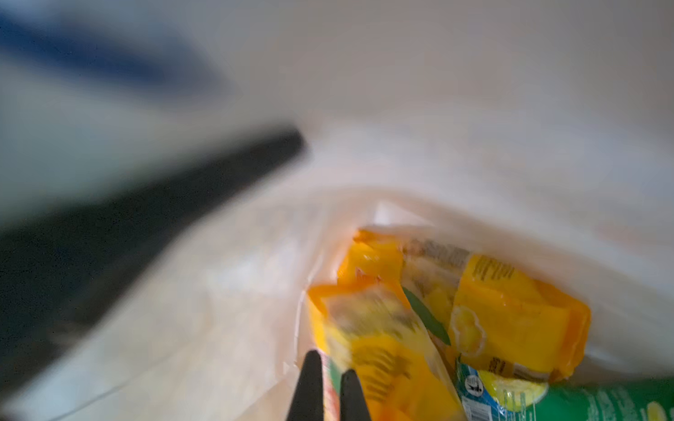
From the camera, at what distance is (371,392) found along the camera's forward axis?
10.6 cm

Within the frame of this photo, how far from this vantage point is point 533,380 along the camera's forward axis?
6.99 inches

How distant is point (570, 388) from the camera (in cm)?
17.6

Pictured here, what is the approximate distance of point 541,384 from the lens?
0.571 ft

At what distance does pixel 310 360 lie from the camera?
0.094 metres

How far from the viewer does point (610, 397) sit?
0.573 feet
